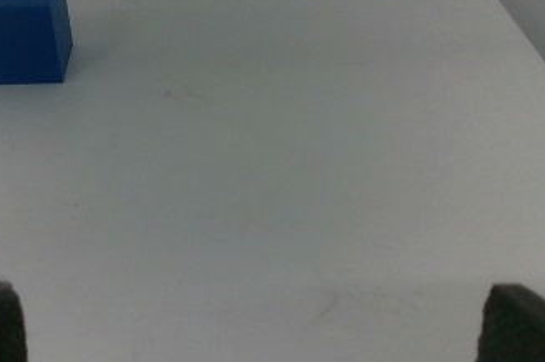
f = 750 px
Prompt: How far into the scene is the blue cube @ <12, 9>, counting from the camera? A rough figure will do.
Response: 43 cm

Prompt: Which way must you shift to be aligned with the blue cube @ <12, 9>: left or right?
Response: Left

